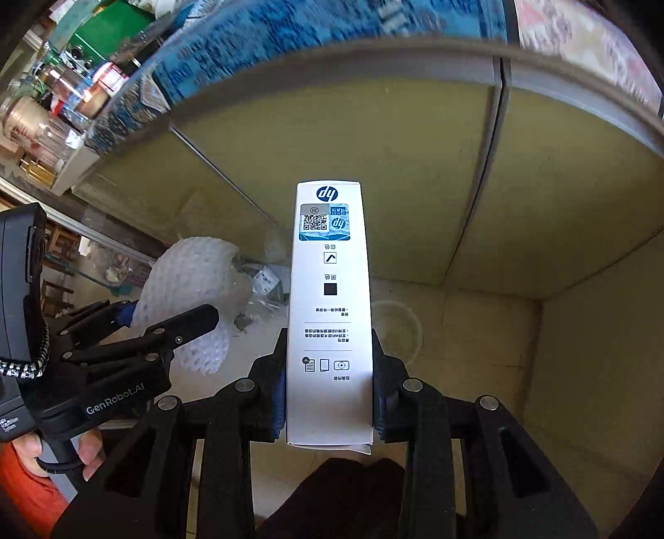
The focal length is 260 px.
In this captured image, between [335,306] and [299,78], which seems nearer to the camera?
[335,306]

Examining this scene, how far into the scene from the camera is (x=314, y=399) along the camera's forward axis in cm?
8.6

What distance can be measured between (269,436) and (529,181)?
268mm

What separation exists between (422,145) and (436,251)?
0.257m

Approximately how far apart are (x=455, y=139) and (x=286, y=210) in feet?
0.917

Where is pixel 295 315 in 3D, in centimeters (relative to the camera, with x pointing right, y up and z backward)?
(-1.1, -1.6, -9.7)

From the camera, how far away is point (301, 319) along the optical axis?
97 mm

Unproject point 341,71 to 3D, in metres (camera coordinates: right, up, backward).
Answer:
(0.011, 0.134, -0.128)

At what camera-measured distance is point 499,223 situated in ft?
0.846

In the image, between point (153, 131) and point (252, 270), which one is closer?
point (153, 131)

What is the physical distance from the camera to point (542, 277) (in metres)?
0.365

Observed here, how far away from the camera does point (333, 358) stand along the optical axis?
0.300ft

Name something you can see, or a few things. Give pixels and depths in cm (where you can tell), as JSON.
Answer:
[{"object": "foam net", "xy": [191, 299]}, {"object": "clear round container", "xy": [394, 327]}, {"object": "tall white printed box", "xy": [329, 307], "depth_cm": 9.9}]

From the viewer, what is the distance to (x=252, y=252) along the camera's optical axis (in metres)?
0.761

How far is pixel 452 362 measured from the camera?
1.952ft

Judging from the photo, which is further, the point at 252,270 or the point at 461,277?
the point at 252,270

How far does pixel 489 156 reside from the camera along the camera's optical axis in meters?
0.167

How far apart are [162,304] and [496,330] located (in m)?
0.732
